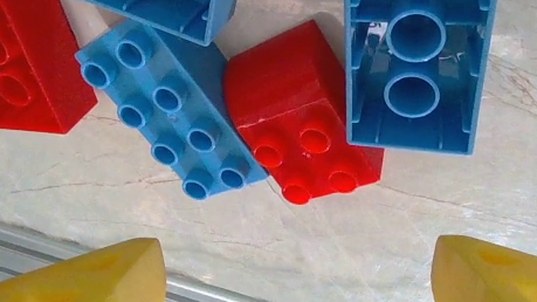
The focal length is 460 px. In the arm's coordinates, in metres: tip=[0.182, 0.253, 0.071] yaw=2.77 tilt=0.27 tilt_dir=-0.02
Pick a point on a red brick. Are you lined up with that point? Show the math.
Red brick: pixel (301, 115)
Spot straight below the gripper: (331, 142)
Error right in the image ≈ -0.008 m
Error up in the image ≈ 0.005 m
Image right, in the arm's axes = (cos(yaw), sin(yaw)) = (cos(2.77), sin(2.77)) = (-0.932, 0.363)
Image up, in the arm's axes = (-sin(yaw), cos(yaw)) = (-0.363, -0.932)
Move = error right × image right + error up × image up = -0.008 × (-0.932, 0.363) + 0.005 × (-0.363, -0.932) = (0.006, -0.008) m
New position = tip + move = (0.182, 0.253) + (0.006, -0.008) = (0.188, 0.245) m
Distance to move = √(0.006² + (-0.008)²) = 0.010 m
Lined up (within 0.02 m)? 0.010 < 0.02, so yes
